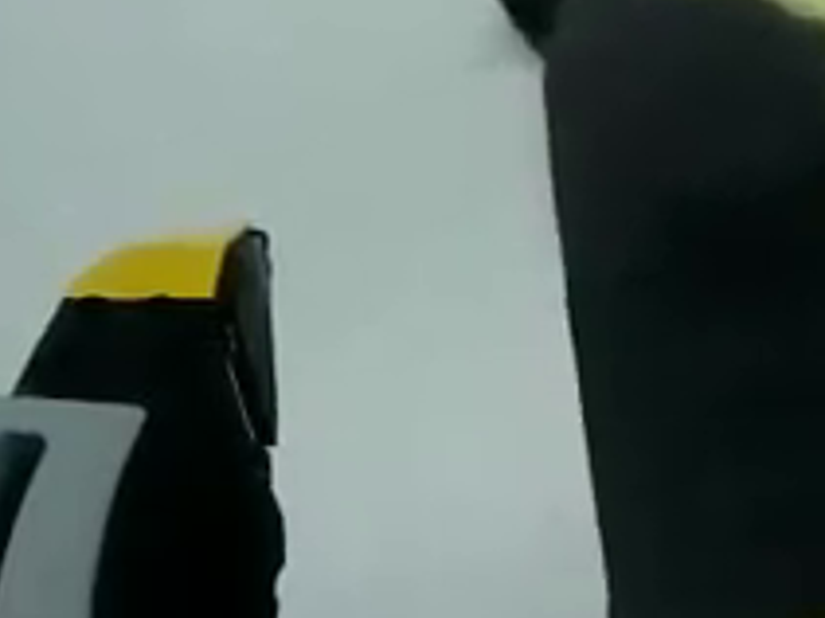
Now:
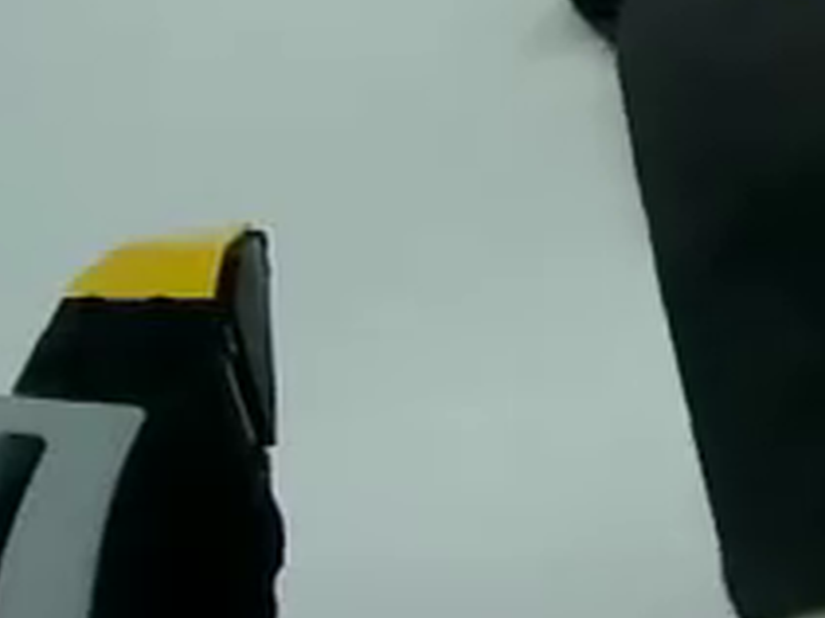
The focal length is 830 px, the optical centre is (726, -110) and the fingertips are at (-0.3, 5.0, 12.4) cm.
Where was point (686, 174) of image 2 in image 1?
[604, 199]
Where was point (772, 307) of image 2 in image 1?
[688, 338]
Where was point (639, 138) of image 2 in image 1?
[559, 161]
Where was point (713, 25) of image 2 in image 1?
[644, 44]
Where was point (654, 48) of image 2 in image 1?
[584, 67]
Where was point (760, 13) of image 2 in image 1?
[692, 33]
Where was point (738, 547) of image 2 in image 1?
[627, 588]
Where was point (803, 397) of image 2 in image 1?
[703, 439]
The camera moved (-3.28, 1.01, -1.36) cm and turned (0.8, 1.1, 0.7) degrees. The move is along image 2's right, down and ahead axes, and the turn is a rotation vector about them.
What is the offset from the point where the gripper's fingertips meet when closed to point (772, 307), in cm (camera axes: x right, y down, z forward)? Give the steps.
In image 1: (688, 338)
Lens distortion: too large to triangulate
Depth ≈ 24.5 cm
Right of the camera ≈ 1.5 cm
Down from the camera ≈ 13.5 cm
From the fingertips = (right, down, depth) - fingertips = (1.5, 13.5, 24.5) - (-0.3, 5.0, 12.4) = (1.8, 8.5, 12.1) cm
Would closing now pinch that exact spot? no
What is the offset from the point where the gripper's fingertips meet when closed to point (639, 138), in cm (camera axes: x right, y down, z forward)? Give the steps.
In image 1: (559, 161)
Lens distortion: large, but it has little effect on this depth
Without the rotation = (559, 161) rotated by (-0.8, -1.1, -0.7) degrees = (545, 177)
Shift in x = 545 - 639 = -94 px
Pixels from centre = 545 - 726 = -181 px
Depth = (focal length × move right - pixels from centre × move ahead) / shift = (830 × (-3.28) - (-181) × (-1.36)) / (-94) = (-2722.4 - 246.16) / (-94) = -2968.56 / (-94) = 31.6 cm
Right of the camera ≈ -3.4 cm
Down from the camera ≈ 9.8 cm
From the fingertips = (right, down, depth) - fingertips = (-3.4, 9.8, 31.6) - (-0.3, 5.0, 12.4) = (-3.1, 4.8, 19.2) cm
Would closing now pinch that exact spot? no
